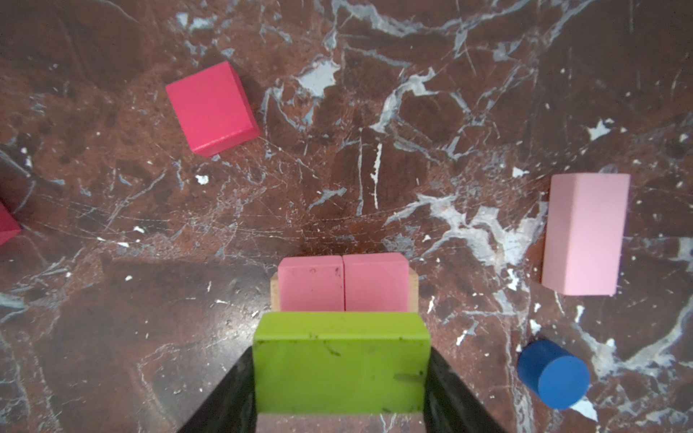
> Which is further into the scene, the red cube at (208, 98) or the gripped lime-green bar at (335, 363)?
Probably the red cube.
> Estimate the actual length of the gripped lime-green bar at (335, 363).
My estimate is 5.9 centimeters.
> Could you estimate how far the pink bar at (588, 199) is from the camera?
12.4 centimeters.
